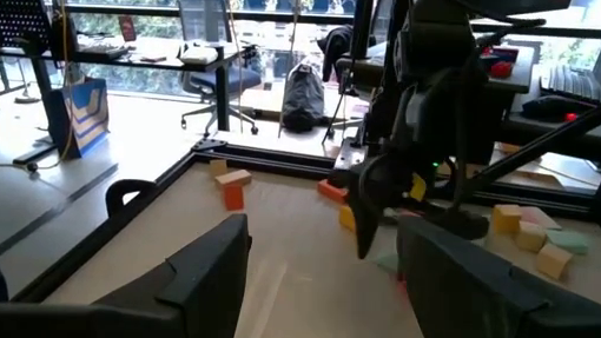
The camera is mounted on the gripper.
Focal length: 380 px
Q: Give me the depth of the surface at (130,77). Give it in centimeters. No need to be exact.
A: ~337 centimeters
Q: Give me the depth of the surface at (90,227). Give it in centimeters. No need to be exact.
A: ~202 centimeters
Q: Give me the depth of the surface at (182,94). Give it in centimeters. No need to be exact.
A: ~348 centimeters
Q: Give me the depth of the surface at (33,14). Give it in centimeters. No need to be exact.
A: ~199 centimeters
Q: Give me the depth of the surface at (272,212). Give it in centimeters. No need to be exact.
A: ~62 centimeters
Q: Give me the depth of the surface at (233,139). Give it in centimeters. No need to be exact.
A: ~85 centimeters
